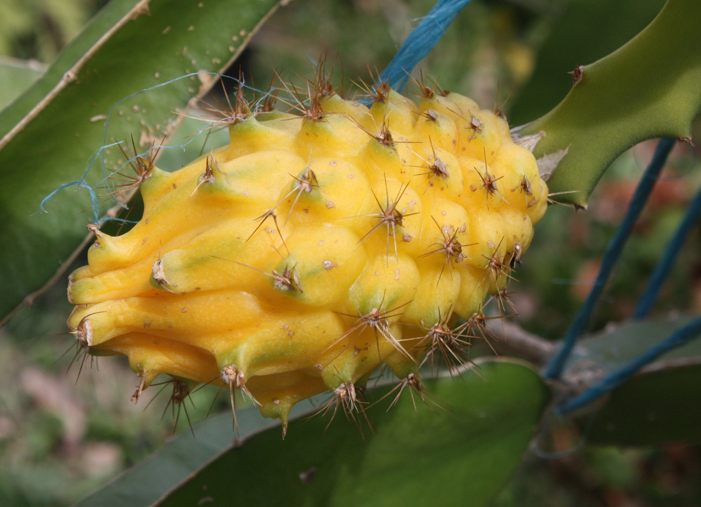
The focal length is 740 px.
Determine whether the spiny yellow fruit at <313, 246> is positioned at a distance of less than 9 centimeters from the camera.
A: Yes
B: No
B
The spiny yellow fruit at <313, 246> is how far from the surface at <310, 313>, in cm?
1.4 centimeters
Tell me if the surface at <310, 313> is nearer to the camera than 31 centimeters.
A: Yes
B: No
A
